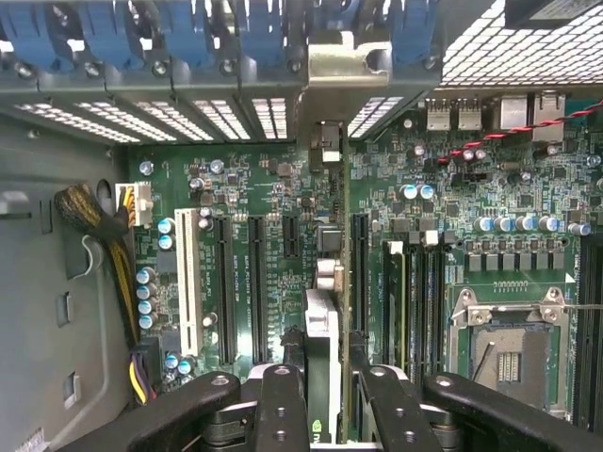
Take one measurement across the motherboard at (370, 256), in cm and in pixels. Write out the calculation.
Real size ≈ 27.9 cm
Opposite edges: (135, 241), (579, 270)
Size in pixels = √((579 − 135)² + (270 − 241)²) = 445 px
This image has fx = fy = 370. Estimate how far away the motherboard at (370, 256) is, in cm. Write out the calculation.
Depth = focal length × real size ÷ size in pixels = 370 × 27.9 ÷ 445 = 23.2 cm
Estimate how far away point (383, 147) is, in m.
0.224
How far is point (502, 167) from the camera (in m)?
0.225
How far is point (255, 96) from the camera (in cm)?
12.5
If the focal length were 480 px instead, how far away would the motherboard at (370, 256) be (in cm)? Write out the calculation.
Depth = focal length × real size ÷ size in pixels = 480 × 27.9 ÷ 445 = 30.1 cm
